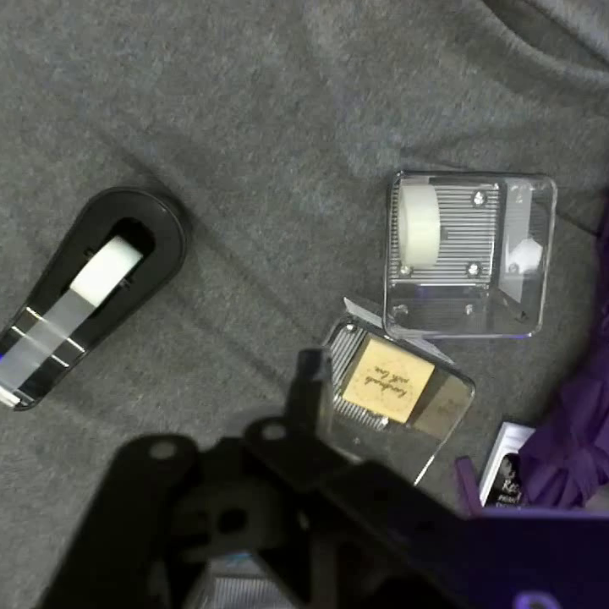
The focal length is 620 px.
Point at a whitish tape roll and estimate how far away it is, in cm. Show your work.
Pixel: (419, 208)
Edge pixels: (418, 184), (418, 267)
Span in the image = 267 - 184 = 83 px
Actual span ≈ 5.2 cm
Distance = focal length · actual span / span in the image = 620 · 5.2 / 83 = 38.8 cm
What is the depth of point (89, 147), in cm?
40.1
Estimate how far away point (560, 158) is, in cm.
42.6
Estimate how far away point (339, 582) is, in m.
0.100
